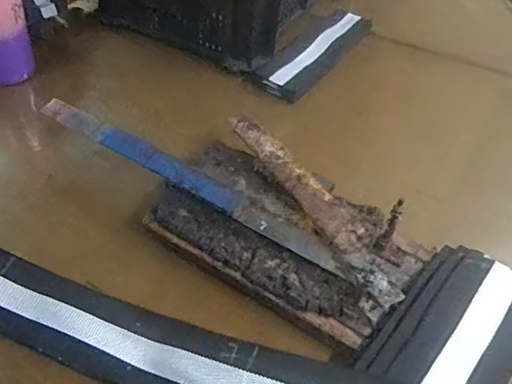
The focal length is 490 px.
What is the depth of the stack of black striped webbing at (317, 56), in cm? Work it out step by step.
Edge pixels: (267, 92), (366, 18)
Real span ≈ 21.1 cm
Span in pixels = √((366 − 267)² + (92 − 18)²) = 124 px
Distance = focal length × real span ÷ span in pixels = 490 × 21.1 ÷ 124 = 83.4 cm
